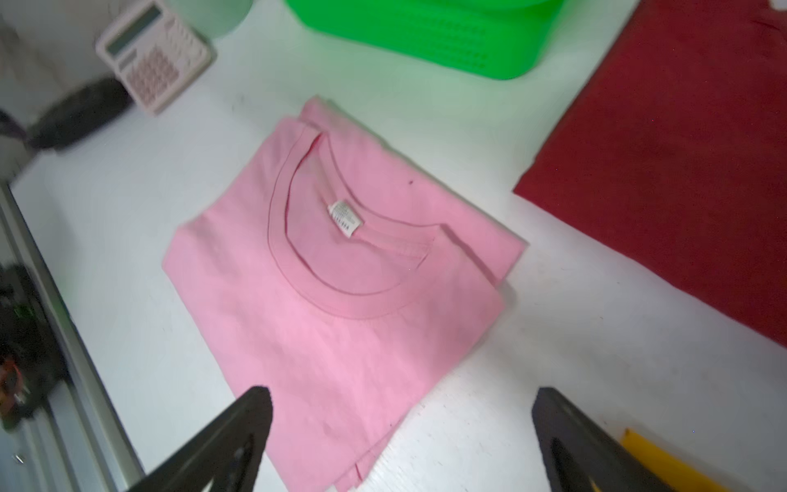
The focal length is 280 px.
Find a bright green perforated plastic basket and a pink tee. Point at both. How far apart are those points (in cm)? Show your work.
Bright green perforated plastic basket: at (479, 36), depth ≈ 22.6 cm
Pink tee: at (340, 320), depth ≈ 21.5 cm
Difference in the image plane ≈ 24.1 cm
Depth difference = 22.6 - 21.5 = 1.1 cm
Total distance = sqrt(difference in the image plane^2 + depth difference^2) = sqrt(24.1^2 + 1.1^2) = 24.1 cm
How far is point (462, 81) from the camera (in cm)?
26.4
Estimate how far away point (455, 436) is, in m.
0.180
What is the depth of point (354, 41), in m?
0.314
